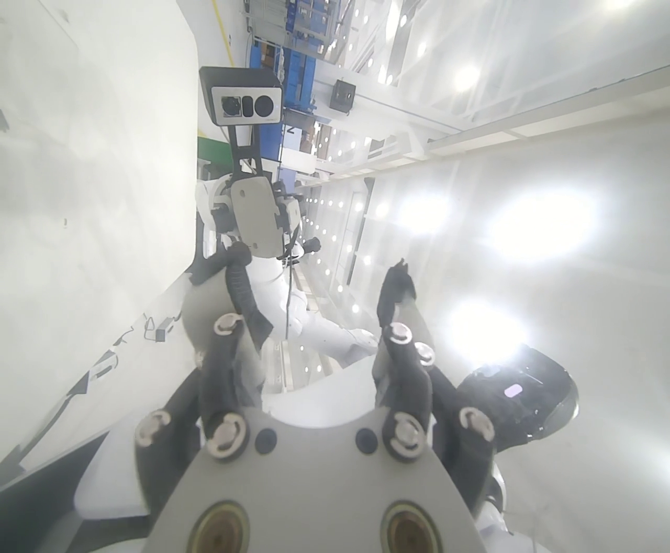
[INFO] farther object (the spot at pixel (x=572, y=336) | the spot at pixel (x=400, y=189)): the spot at pixel (x=400, y=189)
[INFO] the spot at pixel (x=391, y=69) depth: 5.07 meters
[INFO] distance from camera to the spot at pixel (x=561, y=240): 2.03 meters
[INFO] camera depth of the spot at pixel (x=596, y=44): 2.16 meters
